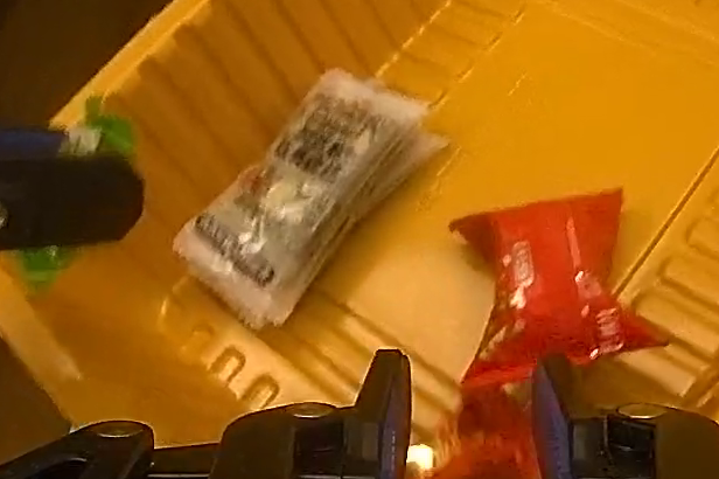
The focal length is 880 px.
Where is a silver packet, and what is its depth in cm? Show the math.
Pixel: (309, 198)
Edges: (215, 294), (399, 94)
Apparent size = sqrt((399 - 215)**2 + (294 - 94)**2) = 272 px
Actual size ~ 8.7 cm
Depth = focal length * actual size / apparent size = 880 * 8.7 / 272 = 28.1 cm
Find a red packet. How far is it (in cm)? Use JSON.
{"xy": [548, 279], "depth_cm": 21.7}
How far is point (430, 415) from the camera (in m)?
0.236
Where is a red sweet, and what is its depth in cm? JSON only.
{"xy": [459, 472], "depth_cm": 20.5}
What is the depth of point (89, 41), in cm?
161.7
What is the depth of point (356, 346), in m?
0.254
